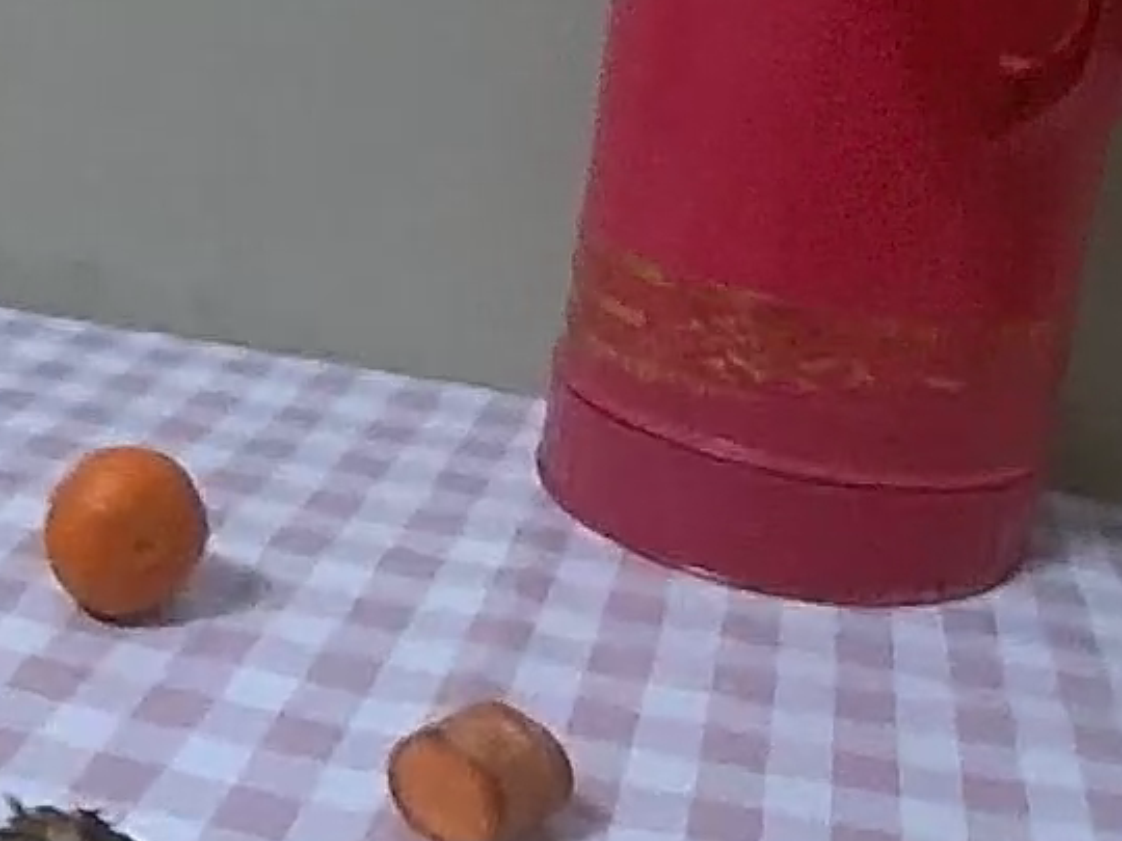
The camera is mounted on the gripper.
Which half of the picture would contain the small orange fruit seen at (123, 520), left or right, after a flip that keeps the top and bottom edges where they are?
right
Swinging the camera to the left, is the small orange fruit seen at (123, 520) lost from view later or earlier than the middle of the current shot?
later
